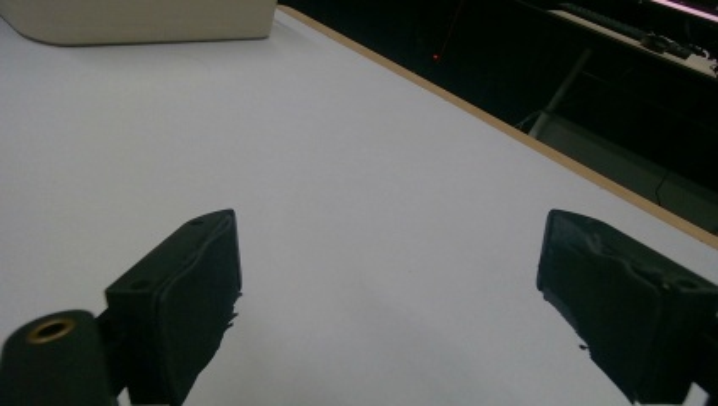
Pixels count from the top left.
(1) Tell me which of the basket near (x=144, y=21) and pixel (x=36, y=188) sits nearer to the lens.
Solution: Pixel (x=36, y=188)
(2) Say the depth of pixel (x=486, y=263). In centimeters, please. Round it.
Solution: 24 cm
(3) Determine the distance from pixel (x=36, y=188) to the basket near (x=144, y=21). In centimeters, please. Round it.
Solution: 22 cm
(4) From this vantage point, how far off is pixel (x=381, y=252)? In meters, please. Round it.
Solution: 0.22 m
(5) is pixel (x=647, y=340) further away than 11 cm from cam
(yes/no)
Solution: No
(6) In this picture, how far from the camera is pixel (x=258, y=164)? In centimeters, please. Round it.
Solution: 25 cm
